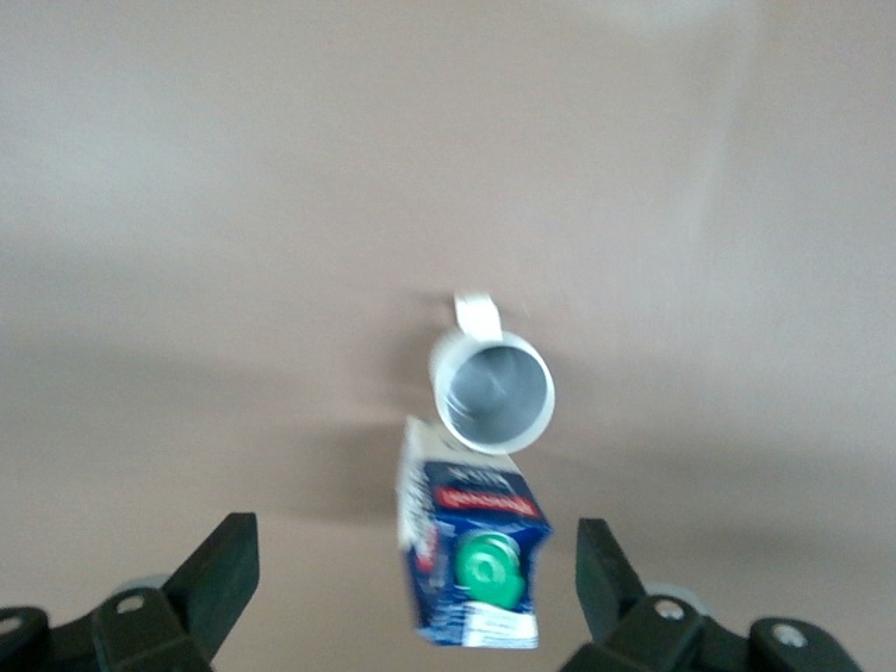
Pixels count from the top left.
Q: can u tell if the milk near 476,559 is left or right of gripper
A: In the photo, the milk near 476,559 is found to the right of the gripper.
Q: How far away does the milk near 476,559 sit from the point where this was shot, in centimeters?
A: The milk near 476,559 sits 29.3cm from the camera.
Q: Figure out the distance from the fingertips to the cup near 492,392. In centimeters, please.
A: Right now, the cup near 492,392 is 31.5cm from the gripper tips.
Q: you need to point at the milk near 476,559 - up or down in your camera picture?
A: To point right at the milk near 476,559, the image-frame shift for the gripper is down.
